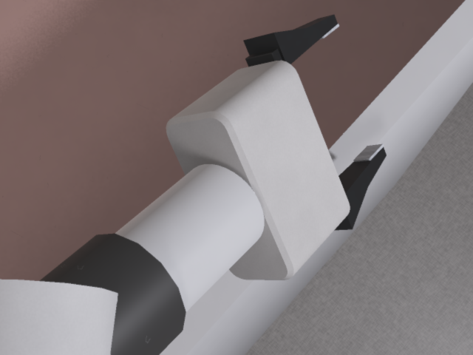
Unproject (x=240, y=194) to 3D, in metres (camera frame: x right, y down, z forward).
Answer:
(0.002, 0.008, 0.384)

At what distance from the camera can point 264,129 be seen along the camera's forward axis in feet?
1.313

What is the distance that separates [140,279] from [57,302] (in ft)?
0.152

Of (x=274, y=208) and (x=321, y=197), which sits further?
(x=321, y=197)

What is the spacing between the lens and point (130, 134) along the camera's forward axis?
864 millimetres

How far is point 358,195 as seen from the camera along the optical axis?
1.565ft

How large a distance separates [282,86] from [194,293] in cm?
11.6

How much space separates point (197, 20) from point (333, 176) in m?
0.495

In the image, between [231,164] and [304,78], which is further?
[304,78]

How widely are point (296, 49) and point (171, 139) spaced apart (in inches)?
3.47

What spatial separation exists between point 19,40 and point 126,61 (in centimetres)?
11.6

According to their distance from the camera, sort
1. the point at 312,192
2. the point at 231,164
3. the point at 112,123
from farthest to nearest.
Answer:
the point at 112,123 > the point at 312,192 > the point at 231,164

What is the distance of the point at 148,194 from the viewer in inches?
33.40

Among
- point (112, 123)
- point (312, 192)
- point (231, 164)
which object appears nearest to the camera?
point (231, 164)

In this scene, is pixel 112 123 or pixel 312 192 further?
pixel 112 123

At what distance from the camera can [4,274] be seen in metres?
0.829

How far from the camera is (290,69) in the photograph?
0.420m

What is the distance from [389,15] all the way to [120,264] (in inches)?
24.98

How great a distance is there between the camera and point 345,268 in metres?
1.681

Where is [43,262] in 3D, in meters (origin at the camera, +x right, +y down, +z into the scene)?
(-0.191, 0.084, 0.832)

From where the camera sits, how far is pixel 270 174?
0.400 meters

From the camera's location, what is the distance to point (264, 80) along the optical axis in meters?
0.408

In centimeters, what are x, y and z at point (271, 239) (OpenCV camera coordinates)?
(1.7, 3.0, 40.4)
